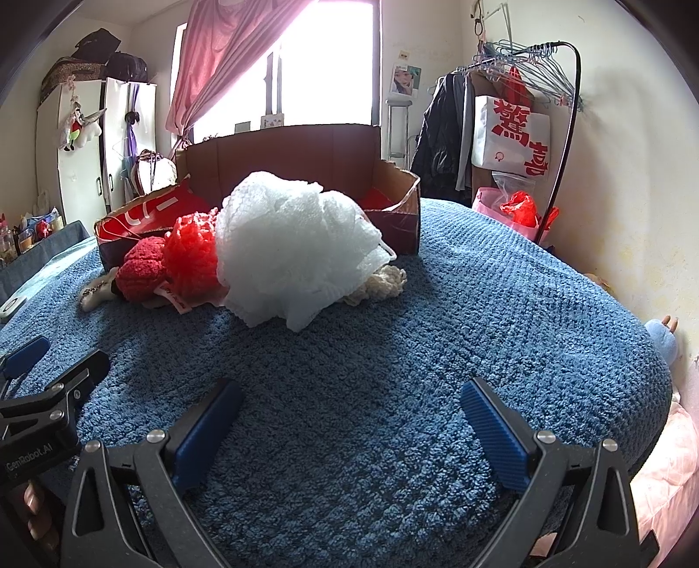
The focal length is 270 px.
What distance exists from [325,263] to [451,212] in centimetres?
35.7

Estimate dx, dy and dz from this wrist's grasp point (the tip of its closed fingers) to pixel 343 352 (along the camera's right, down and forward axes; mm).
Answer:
(-5, -12, 3)

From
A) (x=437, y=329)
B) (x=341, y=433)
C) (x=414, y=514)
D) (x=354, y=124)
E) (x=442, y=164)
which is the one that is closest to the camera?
(x=414, y=514)

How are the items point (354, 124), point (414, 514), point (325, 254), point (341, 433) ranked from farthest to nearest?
point (354, 124) > point (325, 254) > point (341, 433) > point (414, 514)

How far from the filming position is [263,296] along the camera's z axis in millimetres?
128

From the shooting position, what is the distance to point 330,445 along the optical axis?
0.088m

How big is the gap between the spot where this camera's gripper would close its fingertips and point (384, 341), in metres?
0.026

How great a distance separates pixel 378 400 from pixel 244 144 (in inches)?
17.85

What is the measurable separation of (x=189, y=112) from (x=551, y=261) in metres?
2.389

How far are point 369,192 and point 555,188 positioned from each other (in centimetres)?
66.3

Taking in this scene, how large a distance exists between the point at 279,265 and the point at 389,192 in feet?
0.809

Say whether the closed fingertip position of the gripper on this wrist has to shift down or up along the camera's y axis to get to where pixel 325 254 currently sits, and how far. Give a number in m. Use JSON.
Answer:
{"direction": "up", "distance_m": 0.059}

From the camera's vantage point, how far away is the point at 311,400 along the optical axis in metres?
0.106

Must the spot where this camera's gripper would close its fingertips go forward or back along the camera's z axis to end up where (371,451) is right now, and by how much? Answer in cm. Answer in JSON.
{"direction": "back", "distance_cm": 4.4}

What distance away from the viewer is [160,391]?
0.334 feet

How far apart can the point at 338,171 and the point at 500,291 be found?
0.343 meters

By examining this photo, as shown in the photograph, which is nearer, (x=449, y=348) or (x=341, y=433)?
(x=341, y=433)

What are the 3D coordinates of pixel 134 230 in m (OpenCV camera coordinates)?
(-0.286, -0.097, 0.259)

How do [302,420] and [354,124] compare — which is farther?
[354,124]

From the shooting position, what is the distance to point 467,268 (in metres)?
0.216

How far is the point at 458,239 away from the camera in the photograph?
0.986 ft

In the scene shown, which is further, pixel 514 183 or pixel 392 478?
pixel 514 183

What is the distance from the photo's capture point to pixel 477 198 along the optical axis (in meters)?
0.806

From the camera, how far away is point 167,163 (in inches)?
58.43

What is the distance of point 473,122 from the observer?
2.789 ft

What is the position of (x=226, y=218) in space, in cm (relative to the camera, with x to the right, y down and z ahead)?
(-6.4, -4.4, 12.3)

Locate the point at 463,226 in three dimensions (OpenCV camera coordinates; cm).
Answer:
(15.4, -10.4, 33.3)
